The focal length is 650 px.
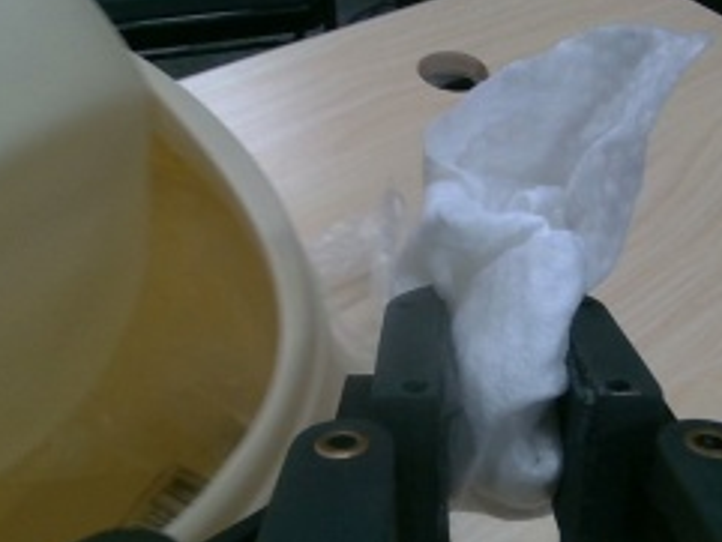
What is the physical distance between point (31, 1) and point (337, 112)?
12.19 inches

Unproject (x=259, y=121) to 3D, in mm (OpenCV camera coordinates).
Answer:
(-60, -90, 407)

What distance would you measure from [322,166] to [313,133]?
0.03 metres

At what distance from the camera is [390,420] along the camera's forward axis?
7.6cm

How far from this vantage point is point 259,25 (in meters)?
1.04

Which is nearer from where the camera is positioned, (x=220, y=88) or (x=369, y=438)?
(x=369, y=438)

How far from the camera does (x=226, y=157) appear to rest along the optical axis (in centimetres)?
13.6

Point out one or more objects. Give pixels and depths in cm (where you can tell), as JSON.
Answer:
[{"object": "tilted cream bowl", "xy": [19, 241]}, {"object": "white wipe", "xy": [534, 241], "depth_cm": 9.1}]

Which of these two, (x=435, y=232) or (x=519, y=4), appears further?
(x=519, y=4)

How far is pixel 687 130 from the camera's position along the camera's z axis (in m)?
0.41

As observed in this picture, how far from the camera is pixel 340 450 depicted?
7.0 centimetres

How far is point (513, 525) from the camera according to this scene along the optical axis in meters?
0.24

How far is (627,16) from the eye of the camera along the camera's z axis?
1.655 ft

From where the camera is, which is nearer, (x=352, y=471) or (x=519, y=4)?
(x=352, y=471)

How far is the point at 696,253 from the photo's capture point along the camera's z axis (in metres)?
0.34

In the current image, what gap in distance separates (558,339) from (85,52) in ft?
0.31

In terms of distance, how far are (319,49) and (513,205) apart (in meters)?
0.39

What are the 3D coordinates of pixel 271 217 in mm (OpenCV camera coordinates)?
(-18, -11, 133)
